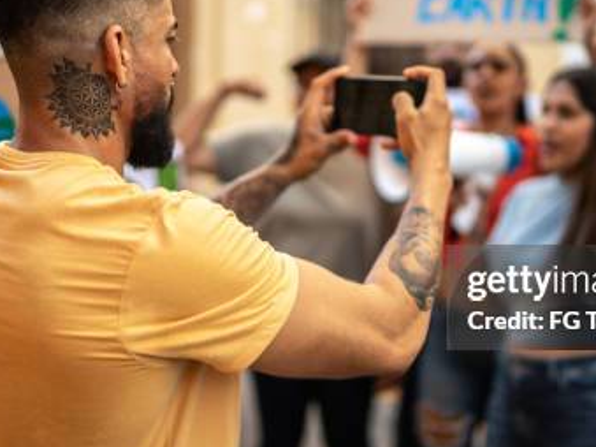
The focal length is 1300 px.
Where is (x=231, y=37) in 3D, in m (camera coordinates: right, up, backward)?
(-0.52, 1.44, -10.09)

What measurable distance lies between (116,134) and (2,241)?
0.65 feet

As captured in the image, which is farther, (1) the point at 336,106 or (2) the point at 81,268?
(1) the point at 336,106

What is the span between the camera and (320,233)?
3822 mm

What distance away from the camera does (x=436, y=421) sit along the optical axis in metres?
3.46

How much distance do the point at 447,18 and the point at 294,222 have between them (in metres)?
0.75

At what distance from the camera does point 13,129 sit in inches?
92.3

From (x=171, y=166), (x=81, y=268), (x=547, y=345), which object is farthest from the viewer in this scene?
(x=171, y=166)

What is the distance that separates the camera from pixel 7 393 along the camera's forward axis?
62.1 inches

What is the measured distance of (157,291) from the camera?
1.49 meters

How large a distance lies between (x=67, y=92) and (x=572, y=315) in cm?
85

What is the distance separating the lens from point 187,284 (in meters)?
1.48

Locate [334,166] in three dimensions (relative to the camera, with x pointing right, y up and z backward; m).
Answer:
(0.11, 0.17, -3.89)

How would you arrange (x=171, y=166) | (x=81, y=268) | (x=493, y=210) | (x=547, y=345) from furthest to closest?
1. (x=493, y=210)
2. (x=171, y=166)
3. (x=547, y=345)
4. (x=81, y=268)

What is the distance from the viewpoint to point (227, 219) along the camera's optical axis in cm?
154

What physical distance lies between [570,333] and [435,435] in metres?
1.55

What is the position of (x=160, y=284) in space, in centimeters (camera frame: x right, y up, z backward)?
(-16, -7, -149)

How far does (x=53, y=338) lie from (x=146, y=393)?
0.13m

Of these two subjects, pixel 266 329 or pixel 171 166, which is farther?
pixel 171 166

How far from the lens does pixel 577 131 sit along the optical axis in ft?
9.93

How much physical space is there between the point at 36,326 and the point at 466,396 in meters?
2.11

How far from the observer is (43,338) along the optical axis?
1.52 meters

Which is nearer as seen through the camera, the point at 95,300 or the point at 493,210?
the point at 95,300
